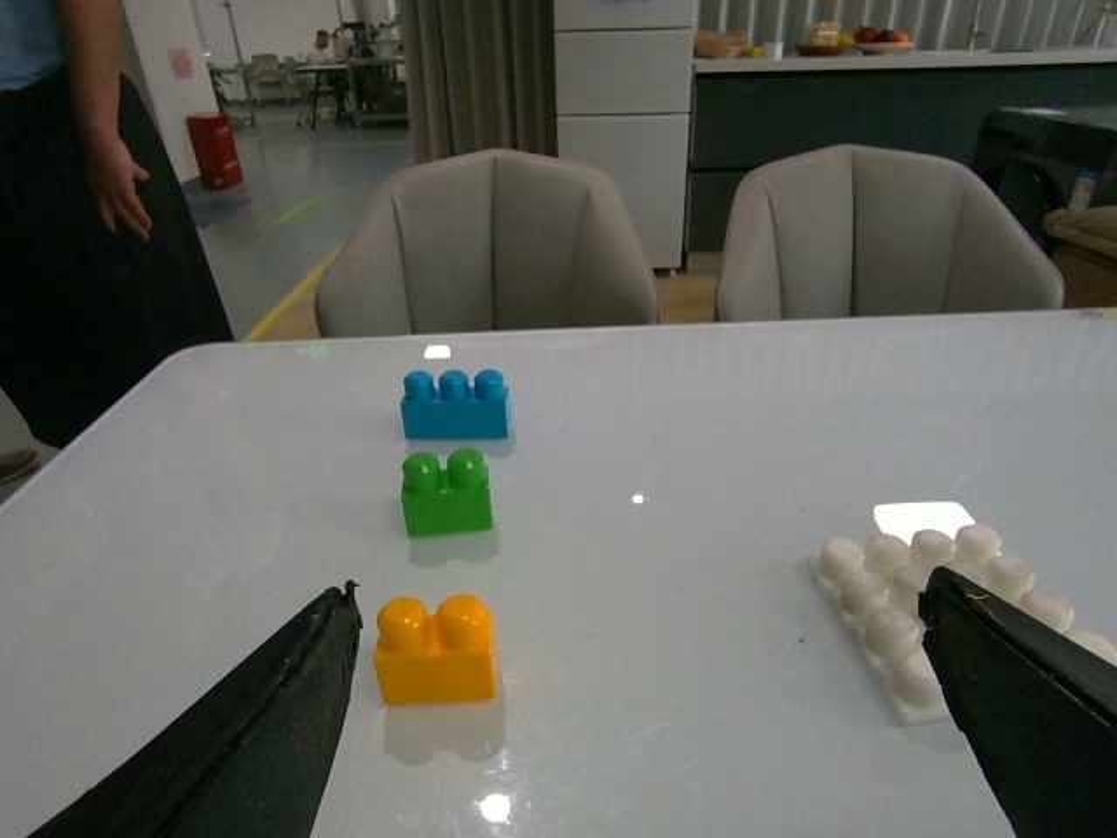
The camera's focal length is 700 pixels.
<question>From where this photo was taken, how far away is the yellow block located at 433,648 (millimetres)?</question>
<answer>I'd say 368 mm.</answer>
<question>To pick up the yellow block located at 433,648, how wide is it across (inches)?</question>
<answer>Just about 2.5 in.</answer>
